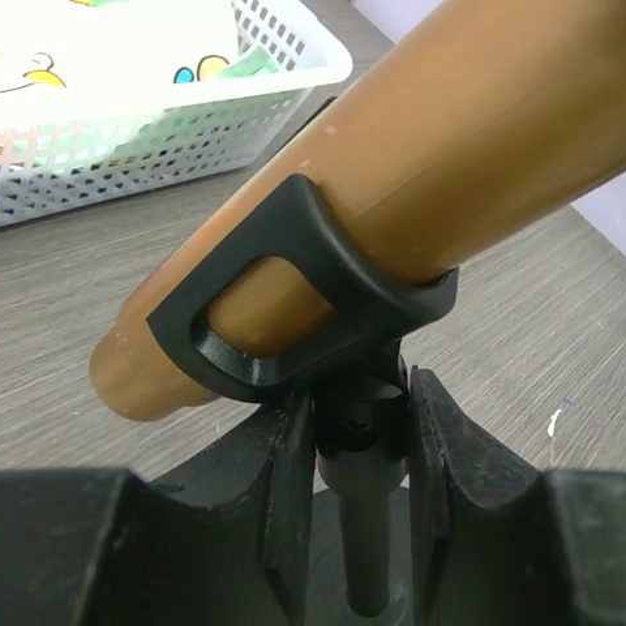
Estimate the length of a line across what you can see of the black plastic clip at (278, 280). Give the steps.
True size: about 3.2 cm
Endpoints: (230, 232), (357, 358)
Size in the image = sqrt((357 - 230)^2 + (358 - 232)^2) = 179 px
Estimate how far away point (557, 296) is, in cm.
49.7
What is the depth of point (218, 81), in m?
0.29
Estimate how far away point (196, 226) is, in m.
0.37
